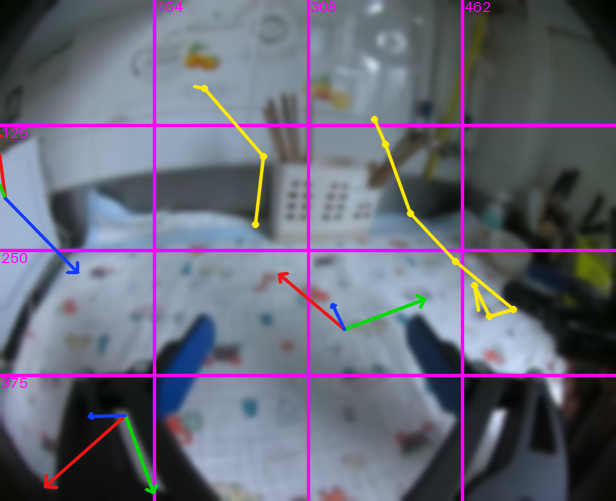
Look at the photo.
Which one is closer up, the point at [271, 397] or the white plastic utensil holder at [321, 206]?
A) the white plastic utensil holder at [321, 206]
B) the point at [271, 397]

B)

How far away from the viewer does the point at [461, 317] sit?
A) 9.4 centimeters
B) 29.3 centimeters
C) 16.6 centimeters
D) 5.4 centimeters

B)

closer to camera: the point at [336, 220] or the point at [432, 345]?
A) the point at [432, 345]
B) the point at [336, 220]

A)

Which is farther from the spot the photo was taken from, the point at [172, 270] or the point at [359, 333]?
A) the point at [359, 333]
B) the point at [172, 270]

B)

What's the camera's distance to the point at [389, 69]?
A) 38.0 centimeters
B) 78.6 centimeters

A)

